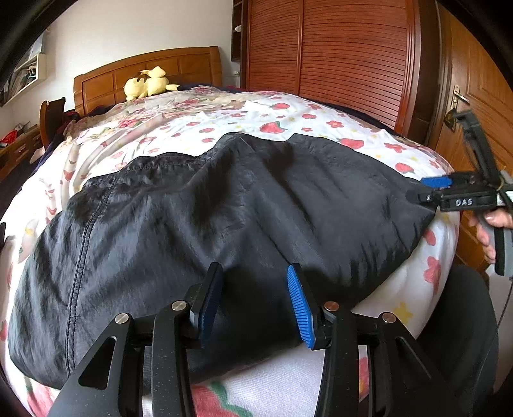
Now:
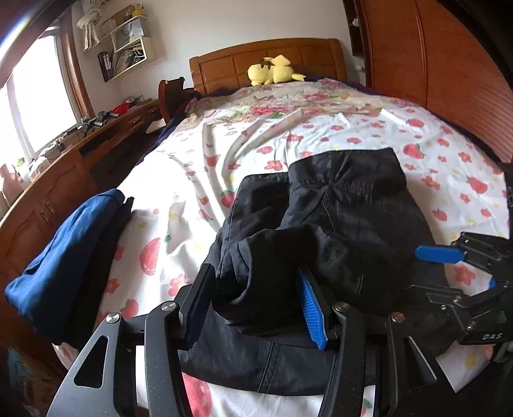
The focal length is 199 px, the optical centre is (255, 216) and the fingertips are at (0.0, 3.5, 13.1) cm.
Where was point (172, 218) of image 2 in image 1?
[27, 233]
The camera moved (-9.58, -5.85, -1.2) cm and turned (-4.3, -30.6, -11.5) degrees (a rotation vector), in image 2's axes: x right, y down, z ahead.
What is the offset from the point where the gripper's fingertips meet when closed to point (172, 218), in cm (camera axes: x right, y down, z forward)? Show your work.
Same point in image 1: (27, 233)
Lens distortion: too large to triangulate
Depth ≈ 32.5 cm
Right of the camera ≈ -14.6 cm
Down from the camera ≈ 0.5 cm
From the fingertips = (right, down, depth) - fingertips = (-14.6, 0.5, 32.5) - (0.0, 3.5, 13.1) = (-14.6, -3.0, 19.4) cm
Between the fingers? no
